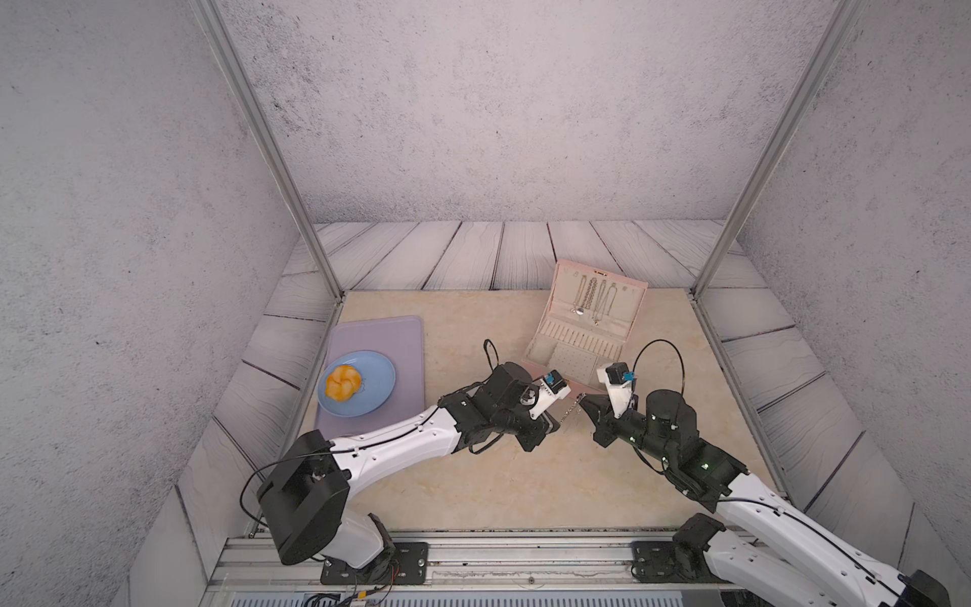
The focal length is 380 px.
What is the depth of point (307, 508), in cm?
42.0
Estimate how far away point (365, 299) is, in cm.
123.8
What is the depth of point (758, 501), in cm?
50.8
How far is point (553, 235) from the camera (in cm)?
111.3
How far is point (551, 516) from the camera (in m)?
0.810
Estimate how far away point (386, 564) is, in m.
0.666
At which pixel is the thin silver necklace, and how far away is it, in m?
(614, 290), 0.961 m
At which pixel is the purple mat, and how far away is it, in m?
(405, 349), 1.077 m
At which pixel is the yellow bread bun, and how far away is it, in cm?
(342, 384), 97.8 cm
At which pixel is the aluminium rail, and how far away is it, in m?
(477, 569), 0.744 m
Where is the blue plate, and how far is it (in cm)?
(378, 372), 102.6 cm
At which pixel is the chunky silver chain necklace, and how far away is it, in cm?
(588, 299), 100.9 cm
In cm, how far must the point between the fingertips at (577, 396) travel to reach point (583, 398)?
2.0
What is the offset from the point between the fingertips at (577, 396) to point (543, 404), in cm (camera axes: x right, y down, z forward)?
-7.4, 0.2, -5.7
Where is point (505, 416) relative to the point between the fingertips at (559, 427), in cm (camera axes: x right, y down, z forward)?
-11.1, -5.1, -11.1
